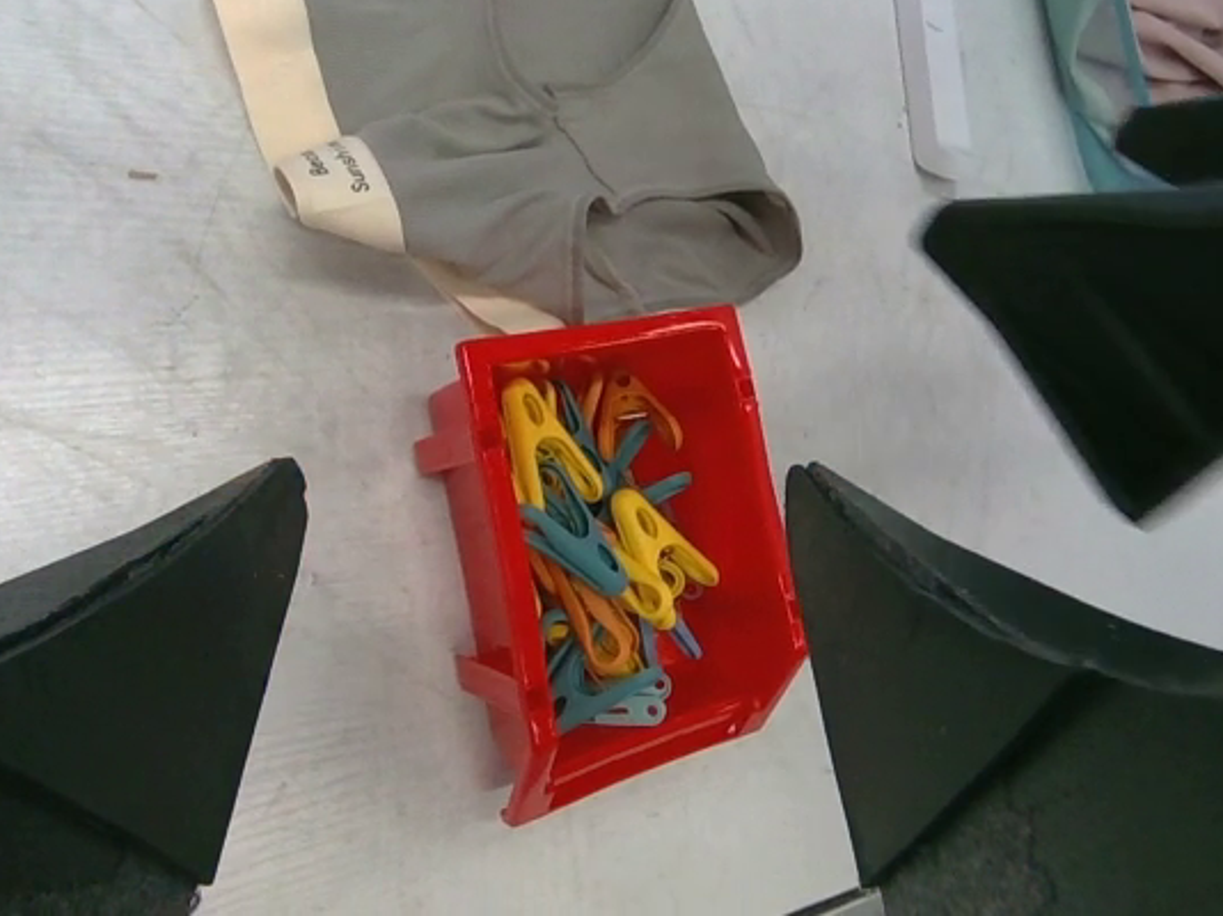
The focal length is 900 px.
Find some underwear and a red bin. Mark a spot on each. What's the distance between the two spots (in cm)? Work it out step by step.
Underwear: pixel (488, 101), depth ≈ 40.0 cm
Red bin: pixel (688, 356), depth ≈ 37.3 cm
Difference across the image ≈ 14.2 cm
Depth difference = 40.0 - 37.3 = 2.7 cm
Distance = √(difference across the image² + depth difference²) = √(14.2² + 2.7²) = 14.5 cm
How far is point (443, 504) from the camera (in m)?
0.379
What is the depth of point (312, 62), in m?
0.383
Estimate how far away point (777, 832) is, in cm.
42.0
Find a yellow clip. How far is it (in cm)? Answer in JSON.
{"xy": [530, 424], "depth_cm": 35.3}
